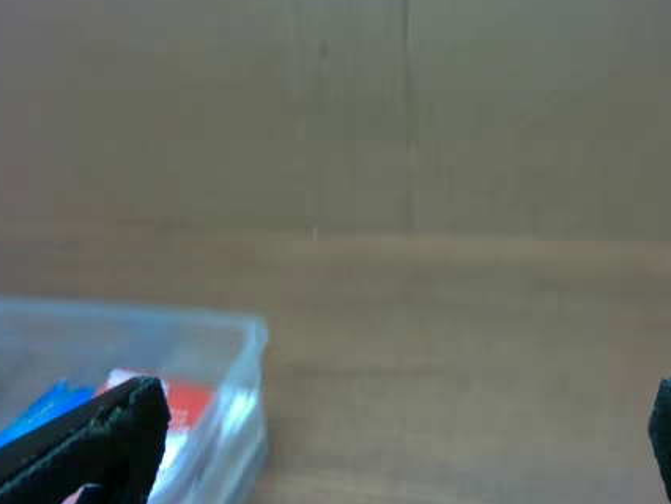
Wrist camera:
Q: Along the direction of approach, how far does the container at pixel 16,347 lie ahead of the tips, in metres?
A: Around 0.230 metres.
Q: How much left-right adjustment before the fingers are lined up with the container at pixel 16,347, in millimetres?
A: 289 millimetres to the left.
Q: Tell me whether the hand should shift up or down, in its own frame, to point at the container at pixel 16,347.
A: Down.
